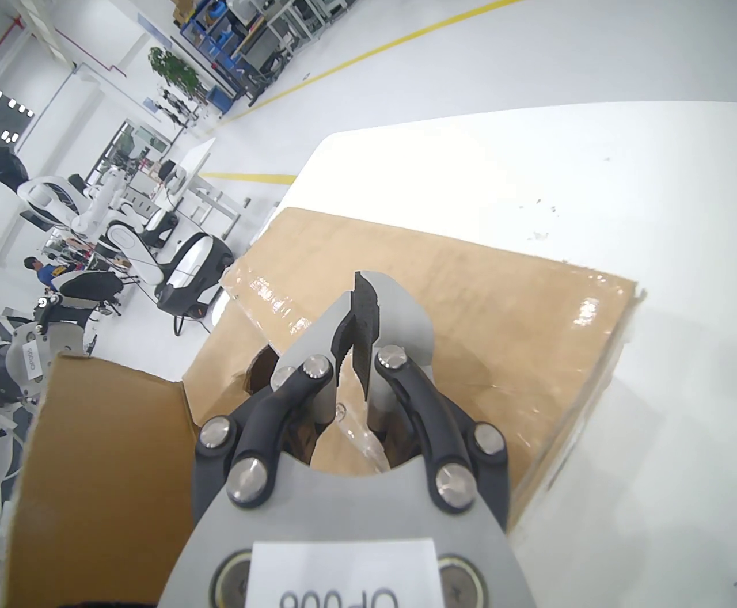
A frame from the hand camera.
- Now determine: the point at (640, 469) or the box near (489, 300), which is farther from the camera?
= point at (640, 469)
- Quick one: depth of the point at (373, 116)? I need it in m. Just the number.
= 1.877
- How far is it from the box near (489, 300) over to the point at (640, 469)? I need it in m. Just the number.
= 0.191
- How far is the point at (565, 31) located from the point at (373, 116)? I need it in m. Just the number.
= 1.136
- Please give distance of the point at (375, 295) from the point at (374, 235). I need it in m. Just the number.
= 0.100
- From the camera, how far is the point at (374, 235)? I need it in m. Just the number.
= 0.196
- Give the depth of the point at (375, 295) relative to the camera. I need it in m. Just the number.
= 0.105
